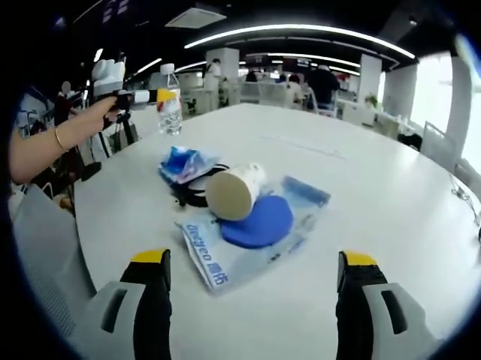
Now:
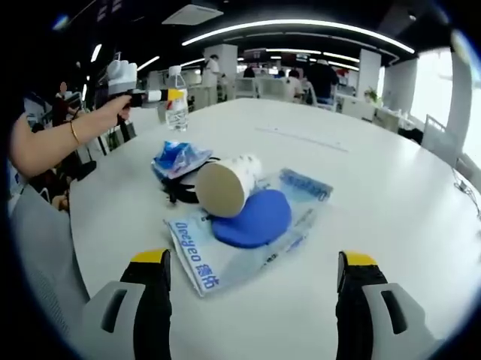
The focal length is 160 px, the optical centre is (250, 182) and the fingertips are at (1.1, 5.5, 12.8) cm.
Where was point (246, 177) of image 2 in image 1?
[253, 185]
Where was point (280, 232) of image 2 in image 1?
[283, 235]
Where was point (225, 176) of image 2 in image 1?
[234, 184]
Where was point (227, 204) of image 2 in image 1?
[236, 209]
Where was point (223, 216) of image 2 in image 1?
[231, 219]
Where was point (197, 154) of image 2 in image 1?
[205, 160]
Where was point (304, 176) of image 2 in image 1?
[304, 184]
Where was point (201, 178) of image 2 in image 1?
[211, 185]
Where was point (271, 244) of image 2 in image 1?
[275, 245]
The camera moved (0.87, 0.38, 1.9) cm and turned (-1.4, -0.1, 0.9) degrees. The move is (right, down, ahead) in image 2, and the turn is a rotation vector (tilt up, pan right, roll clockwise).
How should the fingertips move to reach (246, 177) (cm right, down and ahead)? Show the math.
In image 1: (253, 185)
Lens distortion: small
Without the rotation = (253, 185) rotated by (1.4, 0.1, -0.9) degrees = (253, 181)
Disparity in x = 253 - 246 = 7 px, too small to triangulate
Depth by eye: about 17.6 cm
Right of the camera = (x - centre x) * depth / focal length = (246 - 250) * 17.6 / 160 = -0.4 cm
Down from the camera = (y - centre y) * depth / focal length = (177 - 182) * 17.6 / 160 = -0.6 cm
Offset = (right, down, depth) - fingertips = (-0.4, -0.6, 17.6) - (1.1, 5.5, 12.8) = (-1.5, -6.1, 4.8) cm
Is that point where the fingertips would close? no
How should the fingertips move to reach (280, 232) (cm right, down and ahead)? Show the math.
In image 1: (283, 235)
Lens distortion: small
Without the rotation = (283, 235) rotated by (1.4, 0.1, -0.9) degrees = (284, 230)
Disparity in x = 284 - 280 = 4 px, too small to triangulate
Depth by eye: about 17.7 cm
Right of the camera: about 3.5 cm
Down from the camera: about 5.9 cm
Offset = (right, down, depth) - fingertips = (3.5, 5.9, 17.7) - (1.1, 5.5, 12.8) = (2.4, 0.4, 4.9) cm
Is that point where the fingertips would close? no
